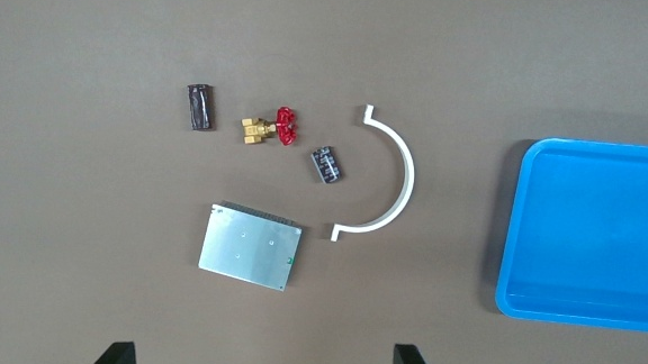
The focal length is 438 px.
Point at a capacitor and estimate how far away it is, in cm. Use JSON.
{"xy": [324, 164], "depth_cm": 60.8}
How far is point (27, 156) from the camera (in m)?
0.649
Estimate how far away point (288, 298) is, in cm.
67.6
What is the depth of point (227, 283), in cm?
67.6
